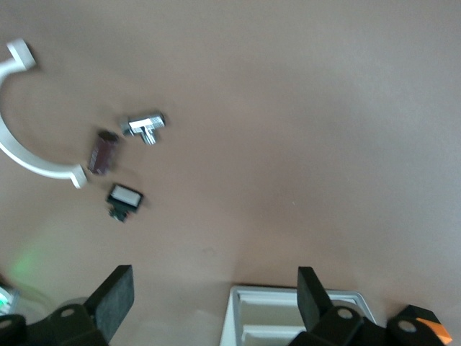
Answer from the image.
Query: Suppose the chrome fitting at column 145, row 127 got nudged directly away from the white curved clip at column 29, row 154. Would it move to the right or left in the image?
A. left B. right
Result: B
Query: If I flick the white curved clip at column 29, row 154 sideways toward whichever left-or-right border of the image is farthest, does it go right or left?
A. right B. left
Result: A
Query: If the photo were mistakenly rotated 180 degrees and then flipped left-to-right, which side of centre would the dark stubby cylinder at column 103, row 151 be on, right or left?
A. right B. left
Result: B
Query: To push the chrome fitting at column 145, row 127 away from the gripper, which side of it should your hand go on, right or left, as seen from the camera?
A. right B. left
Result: A
